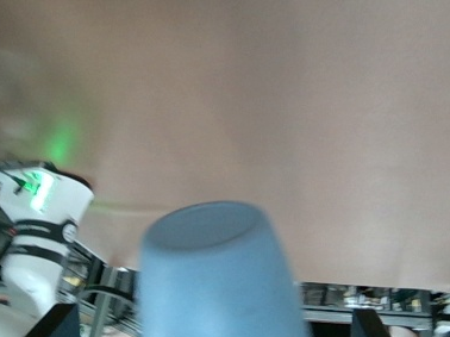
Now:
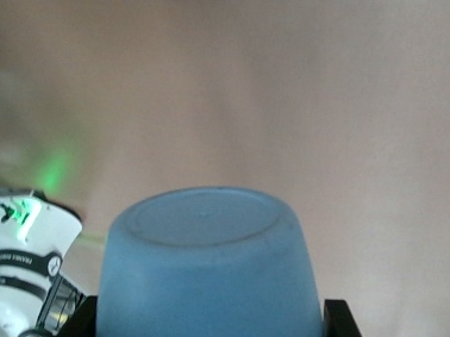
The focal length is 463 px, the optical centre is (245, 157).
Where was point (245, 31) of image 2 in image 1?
out of view
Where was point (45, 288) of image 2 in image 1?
[64, 254]
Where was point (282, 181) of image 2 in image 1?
[285, 140]
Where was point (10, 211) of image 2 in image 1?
[22, 183]
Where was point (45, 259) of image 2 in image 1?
[61, 226]
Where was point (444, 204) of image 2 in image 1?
[441, 154]
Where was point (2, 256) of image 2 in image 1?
[20, 226]
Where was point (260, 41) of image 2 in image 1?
[259, 7]
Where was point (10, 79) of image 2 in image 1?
[14, 56]
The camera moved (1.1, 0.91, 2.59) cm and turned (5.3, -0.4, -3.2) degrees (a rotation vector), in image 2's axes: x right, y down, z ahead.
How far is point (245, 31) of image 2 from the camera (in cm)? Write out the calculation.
Match in image 1: out of view, so can't triangulate
Depth by eye ≈ 51.4 cm
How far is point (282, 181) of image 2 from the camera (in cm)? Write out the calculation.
Match in image 1: (285, 140)
Lens distortion: small
Without the rotation = (285, 140) rotated by (-5.3, 0.4, 3.2) degrees = (288, 185)
Shift in x = 288 − 282 = 6 px, too small to triangulate
Depth by eye ≈ 75.1 cm
